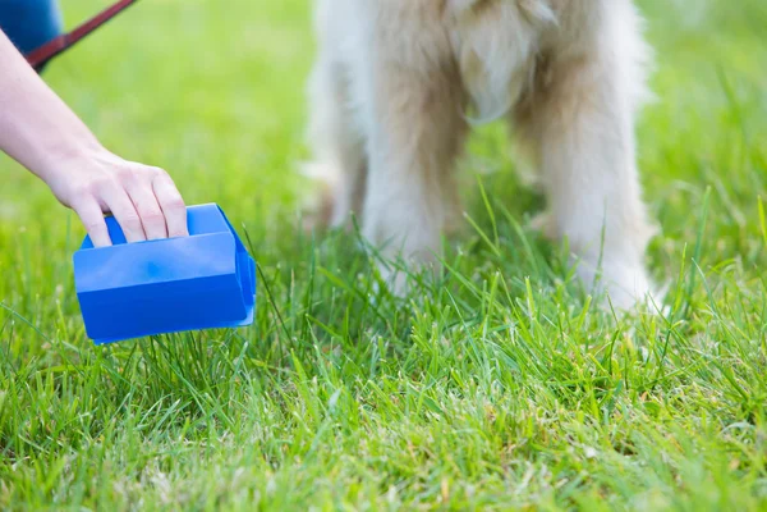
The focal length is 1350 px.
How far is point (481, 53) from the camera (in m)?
1.293
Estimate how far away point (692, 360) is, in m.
1.121
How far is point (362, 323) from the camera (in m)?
1.254
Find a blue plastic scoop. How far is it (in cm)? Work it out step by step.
Pixel: (166, 280)
Edge pixels: (77, 296), (255, 265)
Size in the image = sqrt((255 - 77)^2 + (296 - 265)^2) = 181 px
Physical size: about 14.0 cm
Depth = focal length * physical size / size in the image = 1350 * 14.0 / 181 = 104.4 cm
